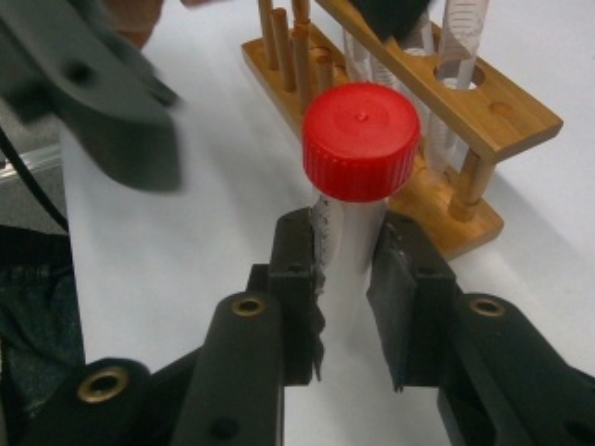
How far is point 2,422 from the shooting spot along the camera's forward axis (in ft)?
0.78

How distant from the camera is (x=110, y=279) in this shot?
0.23 meters

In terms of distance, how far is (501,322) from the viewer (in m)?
0.07

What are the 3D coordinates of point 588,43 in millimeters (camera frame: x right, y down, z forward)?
(241, -149, 328)

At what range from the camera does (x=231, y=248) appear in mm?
239

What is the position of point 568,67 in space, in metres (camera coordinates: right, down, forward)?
(0.213, -0.123, 0.313)

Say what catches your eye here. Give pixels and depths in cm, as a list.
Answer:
- held tube [359,147]: 5.4 cm

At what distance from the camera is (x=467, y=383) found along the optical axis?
0.225 feet

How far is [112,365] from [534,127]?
16.8 cm

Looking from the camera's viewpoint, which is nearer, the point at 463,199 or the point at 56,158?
the point at 463,199

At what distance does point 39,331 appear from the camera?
27.1 centimetres

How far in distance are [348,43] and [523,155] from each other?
0.14 meters

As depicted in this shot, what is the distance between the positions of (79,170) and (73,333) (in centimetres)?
11.3

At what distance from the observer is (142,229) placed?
0.828 ft

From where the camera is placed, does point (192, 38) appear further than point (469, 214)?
Yes

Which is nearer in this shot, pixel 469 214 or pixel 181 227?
pixel 469 214

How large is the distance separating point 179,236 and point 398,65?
0.513 ft

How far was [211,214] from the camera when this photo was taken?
255mm
